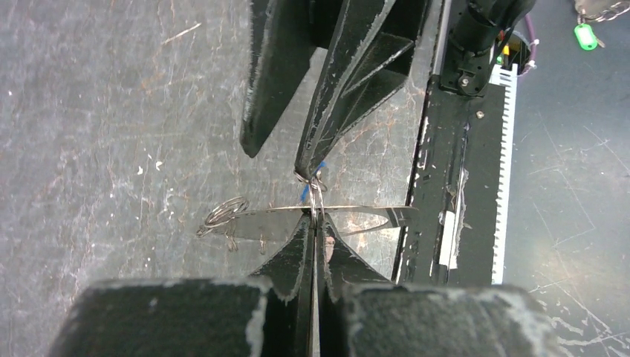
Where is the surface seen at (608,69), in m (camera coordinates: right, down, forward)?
(0.455, -0.173, 0.503)

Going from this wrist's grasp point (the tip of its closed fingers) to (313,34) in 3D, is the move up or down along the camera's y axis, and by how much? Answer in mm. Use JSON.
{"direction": "up", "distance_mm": 90}

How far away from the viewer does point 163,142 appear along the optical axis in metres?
0.44

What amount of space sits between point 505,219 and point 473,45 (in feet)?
0.85

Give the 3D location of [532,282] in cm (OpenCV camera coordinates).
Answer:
(26.1, 12.7, 39.1)

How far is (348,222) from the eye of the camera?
0.41m

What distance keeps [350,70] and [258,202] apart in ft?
1.03

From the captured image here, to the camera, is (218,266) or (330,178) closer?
(218,266)

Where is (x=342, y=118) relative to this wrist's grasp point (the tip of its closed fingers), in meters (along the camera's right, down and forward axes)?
(0.012, -0.046, -0.004)

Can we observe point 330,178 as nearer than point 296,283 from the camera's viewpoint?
No

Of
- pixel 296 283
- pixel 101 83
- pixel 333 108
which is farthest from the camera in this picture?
pixel 101 83

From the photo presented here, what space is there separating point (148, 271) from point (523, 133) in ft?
1.75

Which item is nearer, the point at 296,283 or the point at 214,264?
the point at 296,283

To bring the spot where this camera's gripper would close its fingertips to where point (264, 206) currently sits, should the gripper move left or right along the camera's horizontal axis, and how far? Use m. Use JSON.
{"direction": "left", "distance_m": 0.069}

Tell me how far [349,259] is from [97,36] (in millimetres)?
583

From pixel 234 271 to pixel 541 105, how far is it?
0.50 m

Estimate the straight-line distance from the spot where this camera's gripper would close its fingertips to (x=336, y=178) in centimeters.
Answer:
28.1

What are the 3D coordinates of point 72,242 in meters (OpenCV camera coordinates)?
(-0.303, 0.077, 0.389)

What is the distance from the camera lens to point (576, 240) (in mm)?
410

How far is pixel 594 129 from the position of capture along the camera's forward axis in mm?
466

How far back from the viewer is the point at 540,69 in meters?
0.50

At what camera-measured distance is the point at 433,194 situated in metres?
0.43

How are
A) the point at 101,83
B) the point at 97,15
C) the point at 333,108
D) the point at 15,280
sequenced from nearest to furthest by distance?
the point at 333,108, the point at 15,280, the point at 101,83, the point at 97,15

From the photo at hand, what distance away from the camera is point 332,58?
4.73 inches

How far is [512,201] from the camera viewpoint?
0.42 meters

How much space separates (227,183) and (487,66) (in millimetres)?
420

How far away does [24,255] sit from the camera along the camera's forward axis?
382mm
